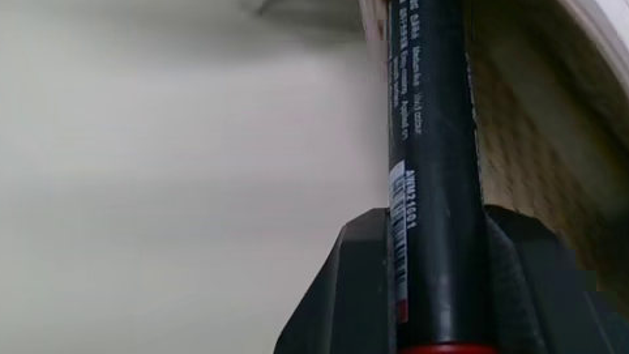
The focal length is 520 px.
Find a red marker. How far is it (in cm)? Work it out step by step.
Position in the image: (426, 135)
Edge pixels: (389, 149), (475, 144)
Size in pixels = sqrt((475 - 389)^2 + (149 - 144)^2) = 86 px
Physical size ≈ 1.7 cm
Distance = focal length * physical size / size in pixels = 520 * 1.7 / 86 = 10.3 cm
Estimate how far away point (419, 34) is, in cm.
10.8
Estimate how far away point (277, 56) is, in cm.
15.6
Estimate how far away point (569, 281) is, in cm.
7.0
